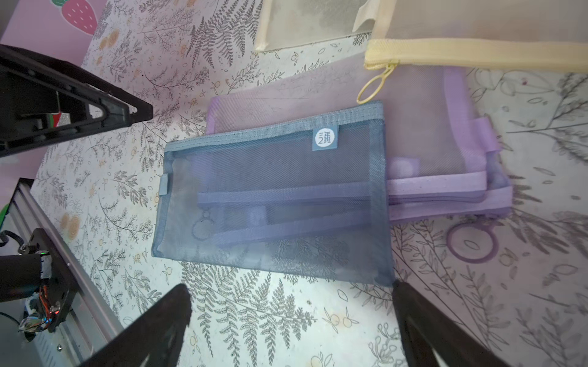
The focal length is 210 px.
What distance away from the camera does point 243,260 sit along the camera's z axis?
0.647ft

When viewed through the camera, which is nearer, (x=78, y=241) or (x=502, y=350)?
(x=502, y=350)

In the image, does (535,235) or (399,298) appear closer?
(399,298)

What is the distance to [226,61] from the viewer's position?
0.262 m

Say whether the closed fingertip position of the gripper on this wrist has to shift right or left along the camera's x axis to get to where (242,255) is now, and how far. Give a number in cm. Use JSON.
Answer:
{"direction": "left", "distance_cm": 4.6}

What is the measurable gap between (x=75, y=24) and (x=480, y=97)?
0.794 meters

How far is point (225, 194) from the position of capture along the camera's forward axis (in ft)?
0.695

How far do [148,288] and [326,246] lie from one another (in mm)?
225

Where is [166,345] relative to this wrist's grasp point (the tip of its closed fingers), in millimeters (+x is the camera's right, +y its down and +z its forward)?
(-50, 11, -14)

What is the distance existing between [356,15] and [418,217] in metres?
0.181

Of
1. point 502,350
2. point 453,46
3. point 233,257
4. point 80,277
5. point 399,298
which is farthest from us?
point 80,277

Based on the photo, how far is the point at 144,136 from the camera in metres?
0.309

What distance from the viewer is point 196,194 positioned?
0.230 meters

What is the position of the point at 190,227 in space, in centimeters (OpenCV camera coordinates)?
(-11.2, 4.9, 22.9)

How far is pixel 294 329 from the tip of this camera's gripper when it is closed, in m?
0.097

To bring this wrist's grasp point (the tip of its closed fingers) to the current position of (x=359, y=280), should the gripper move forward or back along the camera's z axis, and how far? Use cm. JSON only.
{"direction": "forward", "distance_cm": 5.4}

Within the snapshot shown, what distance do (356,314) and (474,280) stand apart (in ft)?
0.256

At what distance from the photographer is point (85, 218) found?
339 millimetres

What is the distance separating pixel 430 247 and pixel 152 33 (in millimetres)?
489

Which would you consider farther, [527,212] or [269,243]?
[269,243]

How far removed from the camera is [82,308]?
0.294 metres

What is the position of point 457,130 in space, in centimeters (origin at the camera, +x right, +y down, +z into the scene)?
(11.6, -3.2, 14.2)

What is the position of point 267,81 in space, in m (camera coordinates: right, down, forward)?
(-0.025, -0.101, 0.227)

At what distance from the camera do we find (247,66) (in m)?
0.244

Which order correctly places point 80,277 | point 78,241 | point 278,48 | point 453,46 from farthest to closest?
point 78,241 → point 80,277 → point 278,48 → point 453,46

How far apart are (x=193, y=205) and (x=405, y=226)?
8.24 inches

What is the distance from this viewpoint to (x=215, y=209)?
0.217 m
